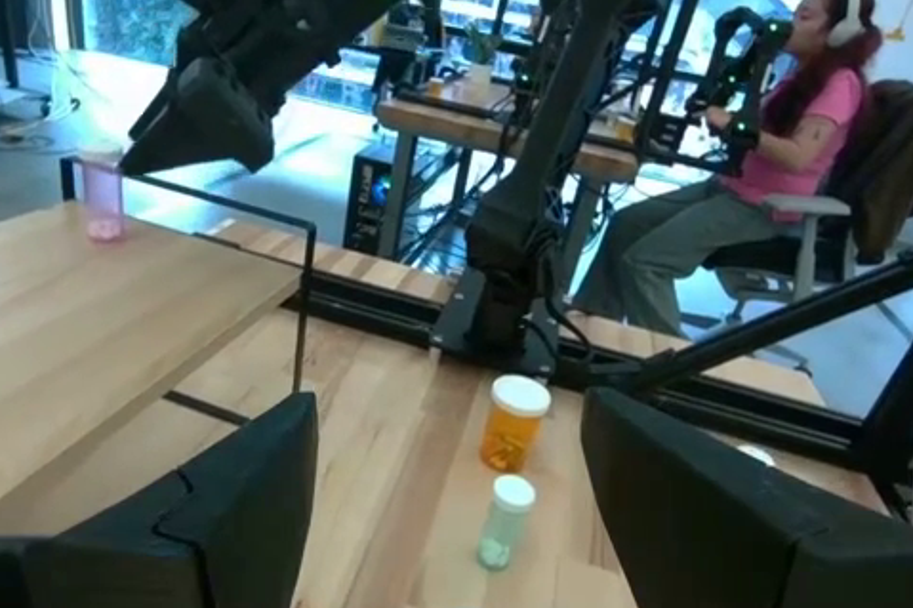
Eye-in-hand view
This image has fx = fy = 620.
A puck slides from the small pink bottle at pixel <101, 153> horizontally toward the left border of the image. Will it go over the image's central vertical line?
No
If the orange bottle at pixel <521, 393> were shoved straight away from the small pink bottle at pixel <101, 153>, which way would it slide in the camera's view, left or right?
Right
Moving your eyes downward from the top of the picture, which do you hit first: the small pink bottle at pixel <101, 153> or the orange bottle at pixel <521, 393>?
The small pink bottle
